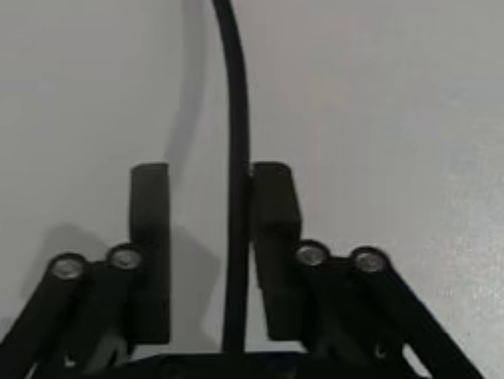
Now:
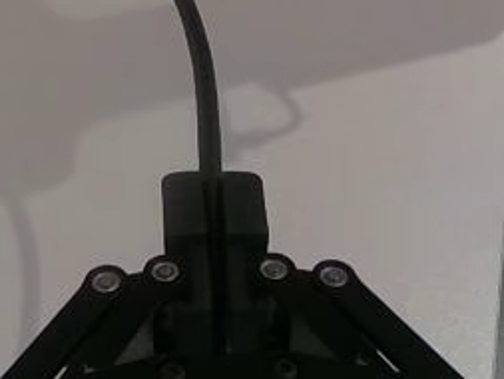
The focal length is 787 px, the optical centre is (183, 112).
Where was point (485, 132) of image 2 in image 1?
out of view
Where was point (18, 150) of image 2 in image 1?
out of view
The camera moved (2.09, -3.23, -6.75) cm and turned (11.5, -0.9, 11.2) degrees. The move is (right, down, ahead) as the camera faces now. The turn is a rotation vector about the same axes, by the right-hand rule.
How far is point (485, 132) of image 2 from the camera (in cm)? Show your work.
In image 1: out of view, so can't triangulate
Estimated depth ≈ 30.0 cm
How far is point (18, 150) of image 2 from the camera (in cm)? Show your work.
In image 1: out of view, so can't triangulate
Estimated depth ≈ 30.4 cm
